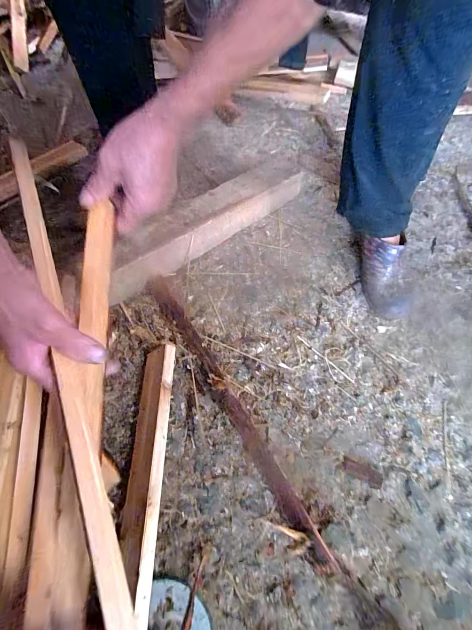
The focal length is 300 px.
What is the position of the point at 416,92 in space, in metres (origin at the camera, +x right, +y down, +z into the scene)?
(0.209, -0.254, 0.371)

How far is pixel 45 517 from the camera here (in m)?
0.26

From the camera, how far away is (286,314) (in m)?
0.52

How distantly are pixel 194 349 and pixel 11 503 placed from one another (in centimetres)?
27.5

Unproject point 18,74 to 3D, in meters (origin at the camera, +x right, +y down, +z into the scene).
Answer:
(-0.603, -0.663, 0.897)

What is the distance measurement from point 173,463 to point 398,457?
31.0cm

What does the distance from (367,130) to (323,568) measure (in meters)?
0.55

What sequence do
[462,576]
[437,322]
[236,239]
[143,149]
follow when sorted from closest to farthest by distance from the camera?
[143,149]
[462,576]
[437,322]
[236,239]

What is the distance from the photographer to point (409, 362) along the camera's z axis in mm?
479

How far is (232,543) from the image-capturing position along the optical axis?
0.36m

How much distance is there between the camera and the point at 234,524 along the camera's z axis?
366mm

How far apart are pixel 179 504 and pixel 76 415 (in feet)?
0.73

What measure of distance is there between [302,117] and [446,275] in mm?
526

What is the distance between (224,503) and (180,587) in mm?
97

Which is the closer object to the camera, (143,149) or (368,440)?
(143,149)

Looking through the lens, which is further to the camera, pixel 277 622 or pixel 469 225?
pixel 469 225

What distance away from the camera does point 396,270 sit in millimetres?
522

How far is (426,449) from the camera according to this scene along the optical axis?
413 mm

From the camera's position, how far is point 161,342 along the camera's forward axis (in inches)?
18.11

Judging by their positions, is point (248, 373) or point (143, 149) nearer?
point (143, 149)

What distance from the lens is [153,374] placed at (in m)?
0.43

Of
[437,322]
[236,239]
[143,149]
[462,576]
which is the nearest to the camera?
[143,149]

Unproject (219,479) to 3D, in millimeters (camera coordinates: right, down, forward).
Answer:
(-21, 219, 391)
